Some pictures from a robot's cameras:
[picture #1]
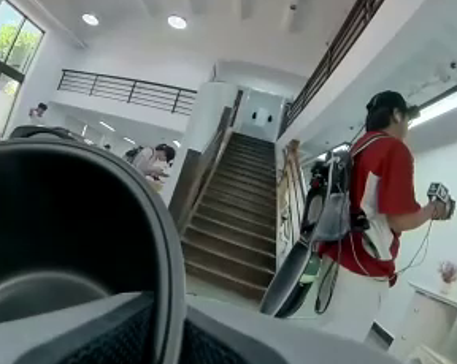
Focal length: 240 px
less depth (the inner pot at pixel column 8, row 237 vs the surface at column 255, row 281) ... The inner pot at pixel column 8, row 237
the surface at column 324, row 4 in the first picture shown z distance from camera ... 4.54 metres
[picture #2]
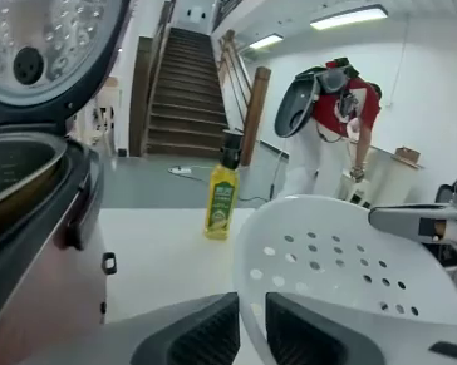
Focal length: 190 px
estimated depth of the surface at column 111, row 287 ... 0.23 metres
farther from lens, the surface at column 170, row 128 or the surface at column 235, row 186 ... The surface at column 170, row 128
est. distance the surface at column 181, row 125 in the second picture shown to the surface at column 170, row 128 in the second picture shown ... 0.18 metres
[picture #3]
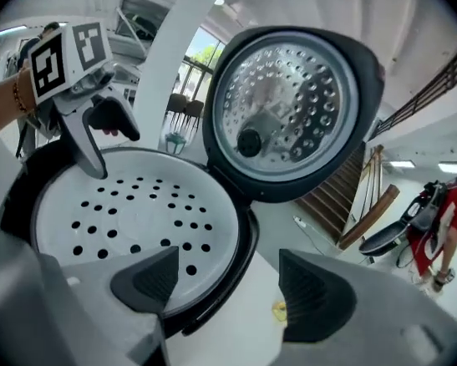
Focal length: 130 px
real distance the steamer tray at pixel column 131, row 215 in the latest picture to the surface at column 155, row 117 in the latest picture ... 1.14 metres
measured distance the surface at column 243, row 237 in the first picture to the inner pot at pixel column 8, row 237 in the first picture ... 3.05 metres
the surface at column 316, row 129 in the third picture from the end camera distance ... 3.76 metres
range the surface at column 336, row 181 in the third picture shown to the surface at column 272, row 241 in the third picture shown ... 2.29 metres
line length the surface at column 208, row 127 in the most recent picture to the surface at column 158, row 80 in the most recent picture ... 1.02 metres
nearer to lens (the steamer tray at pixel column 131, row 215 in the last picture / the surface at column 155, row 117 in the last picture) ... The steamer tray at pixel column 131, row 215 in the last picture
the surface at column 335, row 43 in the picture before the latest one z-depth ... 2.40 metres
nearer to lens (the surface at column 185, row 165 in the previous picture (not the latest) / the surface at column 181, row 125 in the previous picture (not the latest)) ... The surface at column 185, row 165 in the previous picture (not the latest)
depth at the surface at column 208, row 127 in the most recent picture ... 0.24 metres
